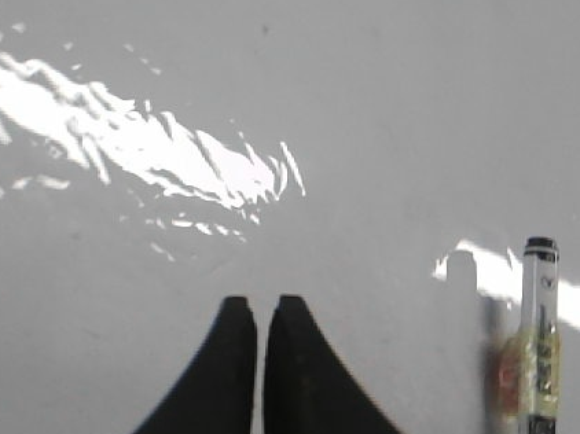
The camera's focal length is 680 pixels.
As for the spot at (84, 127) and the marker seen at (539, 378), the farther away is the marker seen at (539, 378).
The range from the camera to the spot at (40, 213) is 21.5 centimeters.
